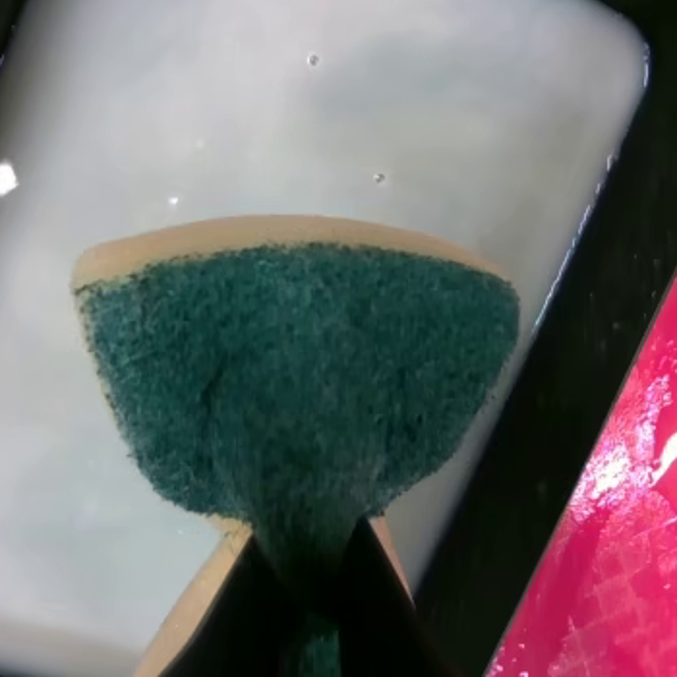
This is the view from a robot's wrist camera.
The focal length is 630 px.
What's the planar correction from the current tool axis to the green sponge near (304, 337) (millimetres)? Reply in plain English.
The in-plane displacement from the gripper axis to the green sponge near (304, 337) amounts to 1 millimetre to the left and 33 millimetres up.

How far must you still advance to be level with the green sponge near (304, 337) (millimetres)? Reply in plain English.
Depth-wise, along the approach, the green sponge near (304, 337) lies in front of the fingers by 7 millimetres.

